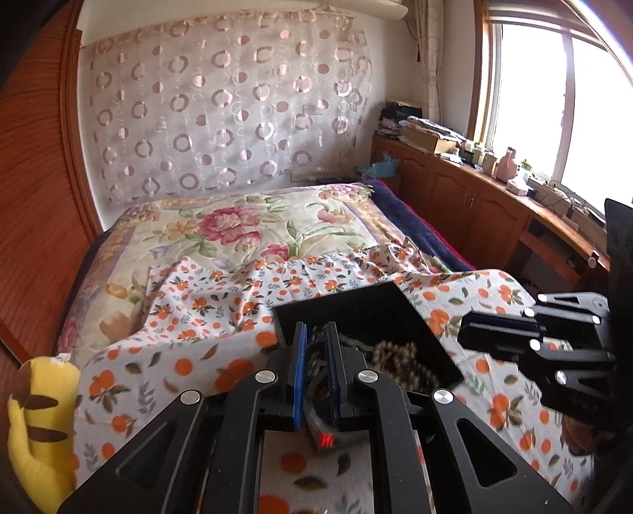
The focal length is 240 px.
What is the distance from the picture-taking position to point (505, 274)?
34.9 centimetres

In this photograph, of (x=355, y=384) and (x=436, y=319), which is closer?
(x=355, y=384)

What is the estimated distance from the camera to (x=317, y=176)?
199.3cm

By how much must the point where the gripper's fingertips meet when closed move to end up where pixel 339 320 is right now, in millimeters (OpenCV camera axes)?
(24, 16, 110)

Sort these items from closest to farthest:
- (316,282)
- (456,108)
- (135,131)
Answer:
(316,282)
(135,131)
(456,108)

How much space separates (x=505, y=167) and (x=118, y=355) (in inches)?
70.91

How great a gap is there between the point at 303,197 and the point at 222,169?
0.962 m

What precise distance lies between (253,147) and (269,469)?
1958mm

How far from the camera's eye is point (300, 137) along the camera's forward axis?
175.2 cm

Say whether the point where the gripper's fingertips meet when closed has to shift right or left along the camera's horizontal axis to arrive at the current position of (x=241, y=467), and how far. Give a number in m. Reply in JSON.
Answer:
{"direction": "left", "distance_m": 0.017}

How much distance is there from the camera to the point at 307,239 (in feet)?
2.915

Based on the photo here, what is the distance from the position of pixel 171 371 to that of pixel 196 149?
1824mm

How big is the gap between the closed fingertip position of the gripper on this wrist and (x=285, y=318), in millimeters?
88

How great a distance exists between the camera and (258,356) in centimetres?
23.0

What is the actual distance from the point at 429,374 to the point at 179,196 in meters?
2.048

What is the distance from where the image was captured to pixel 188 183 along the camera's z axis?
1658mm

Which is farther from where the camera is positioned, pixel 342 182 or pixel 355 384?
pixel 342 182

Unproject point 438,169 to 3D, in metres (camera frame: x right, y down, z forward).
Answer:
(0.823, -0.671, 1.384)

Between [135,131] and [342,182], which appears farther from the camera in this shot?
[342,182]

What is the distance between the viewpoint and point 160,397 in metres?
0.178

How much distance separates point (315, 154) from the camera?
1873 mm

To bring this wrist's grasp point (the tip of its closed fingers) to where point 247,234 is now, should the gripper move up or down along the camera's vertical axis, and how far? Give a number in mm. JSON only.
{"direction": "up", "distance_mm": 169}

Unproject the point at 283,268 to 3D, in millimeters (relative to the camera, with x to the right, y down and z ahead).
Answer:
(-102, -1, 755)

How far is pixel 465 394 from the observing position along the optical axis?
195 millimetres

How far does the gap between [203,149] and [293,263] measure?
1.412 m

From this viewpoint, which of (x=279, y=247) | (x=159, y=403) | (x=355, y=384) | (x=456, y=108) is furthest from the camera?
(x=456, y=108)

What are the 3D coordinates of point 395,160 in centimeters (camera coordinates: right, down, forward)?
(61.5, -85.0, 169.7)
